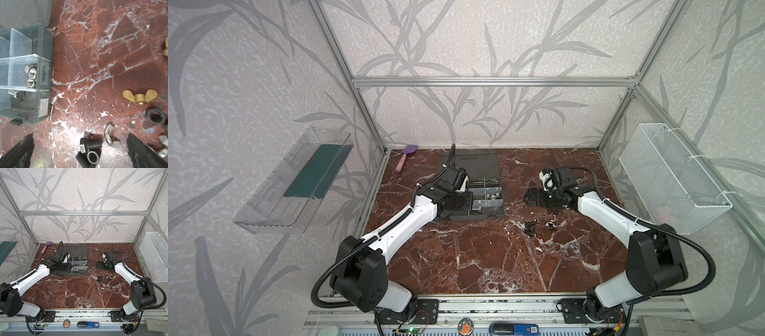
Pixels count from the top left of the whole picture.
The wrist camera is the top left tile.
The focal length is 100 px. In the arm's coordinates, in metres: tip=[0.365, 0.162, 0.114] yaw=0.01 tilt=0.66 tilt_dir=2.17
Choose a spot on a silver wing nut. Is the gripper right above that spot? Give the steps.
Silver wing nut: pixel (109, 137)
Going straight down, the gripper lands at: (99, 114)
Error right in the picture ~ 0.022 m
Error up in the picture ~ -0.032 m
Picture right, in the arm's axes = (cos(yaw), sin(yaw)) = (cos(0.01), sin(0.01)) = (1.000, 0.010)
Picture up, in the arm's axes = (-sin(yaw), cos(yaw)) = (-0.010, 1.000)
Move = error right * picture right + error up * picture up = 0.022 * (1.000, 0.010) + (-0.032) * (-0.010, 1.000) = (0.022, -0.032) m
Goal = tip + move = (0.365, 0.162) + (0.022, -0.032) = (0.387, 0.130) m
Length of the move = sqrt(0.022**2 + (-0.032)**2) = 0.039 m
Lined up (within 0.02 m)? 0.039 >= 0.02, so no
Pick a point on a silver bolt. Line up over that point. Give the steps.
Silver bolt: pixel (17, 93)
Going straight down, the gripper lands at: (99, 114)
Error right in the picture ~ -0.208 m
Error up in the picture ~ 0.038 m
Picture right, in the arm's axes = (cos(yaw), sin(yaw)) = (cos(0.01), sin(0.01)) = (1.000, 0.010)
Picture up, in the arm's axes = (-sin(yaw), cos(yaw)) = (-0.010, 1.000)
Move = error right * picture right + error up * picture up = -0.208 * (1.000, 0.010) + 0.038 * (-0.010, 1.000) = (-0.208, 0.036) m
Goal = tip + move = (0.365, 0.162) + (-0.208, 0.036) = (0.157, 0.198) m
Length of the move = sqrt((-0.208)**2 + 0.036**2) = 0.211 m
Lined up before moving (within 0.02 m)? 0.211 >= 0.02, so no
